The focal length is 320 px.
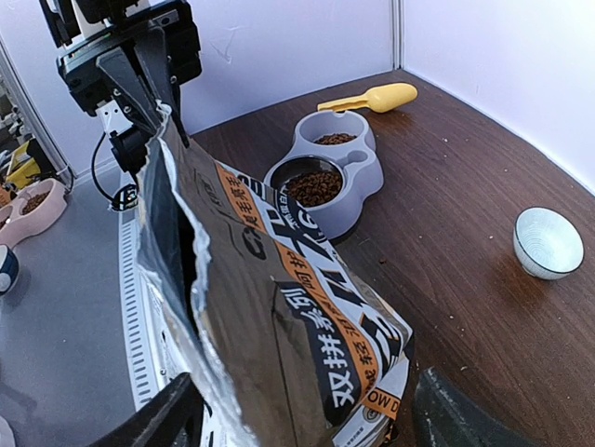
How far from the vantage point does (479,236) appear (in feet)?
1.375

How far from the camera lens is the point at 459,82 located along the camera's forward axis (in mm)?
701

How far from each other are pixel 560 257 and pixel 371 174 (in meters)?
0.317

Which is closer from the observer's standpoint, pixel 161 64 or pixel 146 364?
pixel 161 64

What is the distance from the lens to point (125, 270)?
1.505ft

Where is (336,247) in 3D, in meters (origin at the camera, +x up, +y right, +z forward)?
(-0.036, 0.047, 0.444)

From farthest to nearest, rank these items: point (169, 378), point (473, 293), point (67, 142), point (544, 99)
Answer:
point (67, 142)
point (544, 99)
point (473, 293)
point (169, 378)

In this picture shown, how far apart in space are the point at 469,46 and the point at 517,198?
1.380ft

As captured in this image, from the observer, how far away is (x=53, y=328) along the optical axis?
39.2cm

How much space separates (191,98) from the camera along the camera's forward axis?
0.722 m

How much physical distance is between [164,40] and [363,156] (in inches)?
15.34

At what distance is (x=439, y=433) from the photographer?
73mm

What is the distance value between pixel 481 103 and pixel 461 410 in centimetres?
79.8

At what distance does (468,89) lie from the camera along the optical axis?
68.5 cm

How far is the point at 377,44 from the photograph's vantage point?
32.78 inches

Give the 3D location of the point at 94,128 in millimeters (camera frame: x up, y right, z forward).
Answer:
(229, -512, 638)

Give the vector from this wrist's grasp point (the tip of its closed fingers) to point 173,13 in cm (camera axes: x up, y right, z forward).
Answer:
(19.9, -9.1, 8.2)

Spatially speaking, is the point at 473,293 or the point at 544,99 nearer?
the point at 473,293

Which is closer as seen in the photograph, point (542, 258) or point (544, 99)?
point (542, 258)

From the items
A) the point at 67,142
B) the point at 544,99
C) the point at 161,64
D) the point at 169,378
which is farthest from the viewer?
the point at 67,142

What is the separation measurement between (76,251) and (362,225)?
1.747 feet

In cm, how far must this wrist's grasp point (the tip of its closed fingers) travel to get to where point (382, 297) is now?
30.8

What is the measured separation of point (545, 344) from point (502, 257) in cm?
14.0

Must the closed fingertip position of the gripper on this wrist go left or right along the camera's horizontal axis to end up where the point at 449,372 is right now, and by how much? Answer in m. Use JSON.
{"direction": "right", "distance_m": 0.164}

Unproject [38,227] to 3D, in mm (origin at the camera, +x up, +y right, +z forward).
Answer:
(-15, -615, 557)

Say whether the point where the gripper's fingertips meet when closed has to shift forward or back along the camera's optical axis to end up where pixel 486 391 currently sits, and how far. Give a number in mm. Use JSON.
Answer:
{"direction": "forward", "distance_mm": 184}

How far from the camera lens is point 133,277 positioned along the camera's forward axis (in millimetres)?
446
